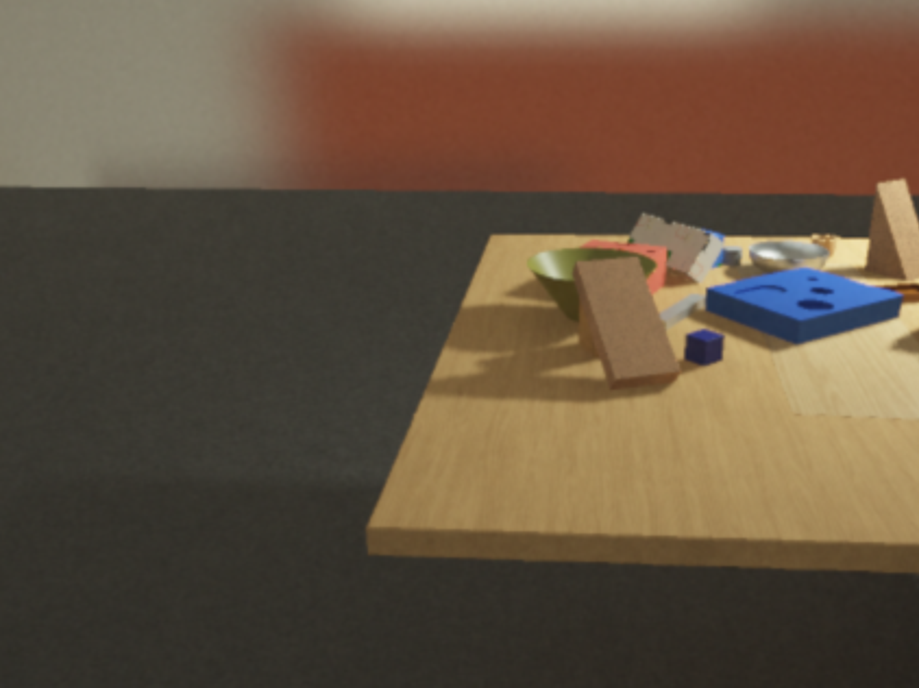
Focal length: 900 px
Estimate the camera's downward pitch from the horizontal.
~20°.
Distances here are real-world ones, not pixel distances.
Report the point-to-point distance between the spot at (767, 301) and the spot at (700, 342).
~20cm.
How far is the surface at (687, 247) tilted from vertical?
~36°.
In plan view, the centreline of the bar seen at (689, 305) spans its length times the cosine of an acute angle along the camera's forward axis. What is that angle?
~38°.
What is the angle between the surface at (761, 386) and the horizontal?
~0°.
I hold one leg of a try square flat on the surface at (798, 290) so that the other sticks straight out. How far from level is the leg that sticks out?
~88°.
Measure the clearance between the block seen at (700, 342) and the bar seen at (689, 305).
~10cm.
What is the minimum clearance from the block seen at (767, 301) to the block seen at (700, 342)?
~13cm.
